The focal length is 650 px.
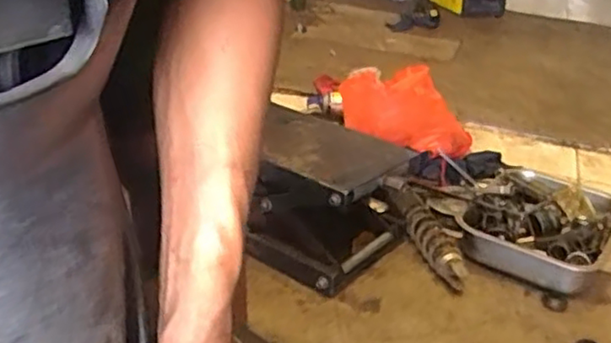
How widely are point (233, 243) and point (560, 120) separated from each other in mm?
1604

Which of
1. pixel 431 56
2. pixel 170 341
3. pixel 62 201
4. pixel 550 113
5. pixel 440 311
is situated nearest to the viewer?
pixel 62 201

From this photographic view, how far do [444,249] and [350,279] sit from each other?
17.4 cm

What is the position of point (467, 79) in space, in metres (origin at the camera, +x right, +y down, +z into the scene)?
(0.533, -0.302, 2.089)

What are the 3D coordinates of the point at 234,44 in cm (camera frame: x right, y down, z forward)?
(-3.9, -7.2, 36.6)

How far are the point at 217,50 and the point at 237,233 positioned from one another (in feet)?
0.34

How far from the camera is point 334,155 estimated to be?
1195 millimetres

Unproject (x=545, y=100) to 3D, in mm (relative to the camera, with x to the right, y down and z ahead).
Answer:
(722, -212, 1892)

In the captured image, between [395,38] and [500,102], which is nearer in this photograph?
[500,102]

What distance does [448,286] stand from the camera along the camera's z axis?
1.10 meters

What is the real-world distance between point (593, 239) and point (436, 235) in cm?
29.6

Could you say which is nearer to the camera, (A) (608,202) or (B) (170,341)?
(B) (170,341)

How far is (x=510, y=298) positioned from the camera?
1.06 metres

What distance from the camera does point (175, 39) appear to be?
0.38 metres

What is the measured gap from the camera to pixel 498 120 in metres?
1.85

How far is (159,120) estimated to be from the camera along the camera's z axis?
1.284 feet

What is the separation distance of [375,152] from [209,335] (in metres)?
0.85

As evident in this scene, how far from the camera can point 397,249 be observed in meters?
1.19

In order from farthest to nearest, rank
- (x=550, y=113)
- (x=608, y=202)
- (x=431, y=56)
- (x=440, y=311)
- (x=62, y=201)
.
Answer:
(x=431, y=56)
(x=550, y=113)
(x=608, y=202)
(x=440, y=311)
(x=62, y=201)

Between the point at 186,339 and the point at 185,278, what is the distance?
1.21 inches

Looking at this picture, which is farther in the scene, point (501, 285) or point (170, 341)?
point (501, 285)

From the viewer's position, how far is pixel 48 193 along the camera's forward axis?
0.28 metres

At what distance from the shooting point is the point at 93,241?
311 mm
